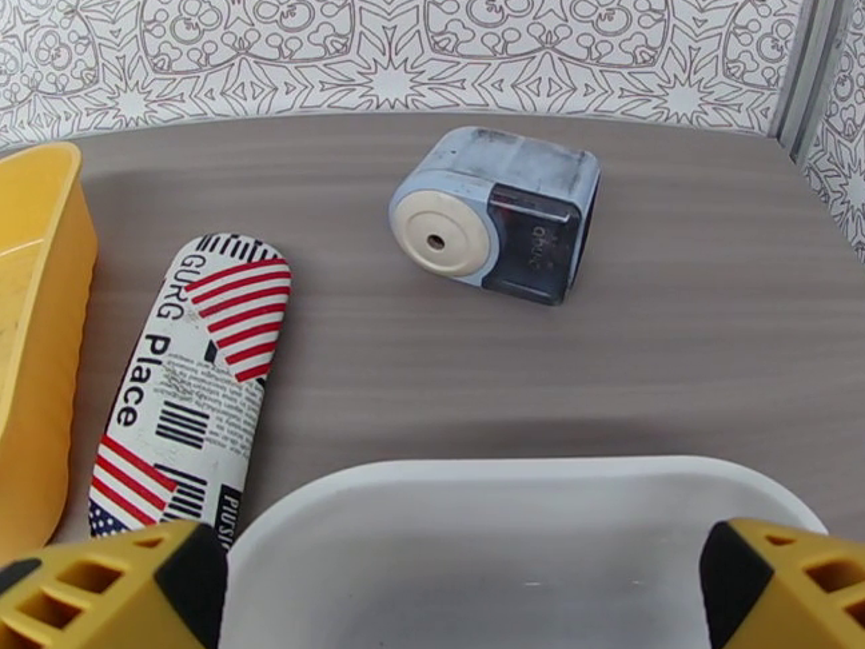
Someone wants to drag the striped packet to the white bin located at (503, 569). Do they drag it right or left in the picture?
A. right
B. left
A
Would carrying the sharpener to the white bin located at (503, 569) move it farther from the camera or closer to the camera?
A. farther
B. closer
B
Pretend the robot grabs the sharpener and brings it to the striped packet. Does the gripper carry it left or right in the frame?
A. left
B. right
A
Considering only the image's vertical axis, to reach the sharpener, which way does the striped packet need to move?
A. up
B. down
A
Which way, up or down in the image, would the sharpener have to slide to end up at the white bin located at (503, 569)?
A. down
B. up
A
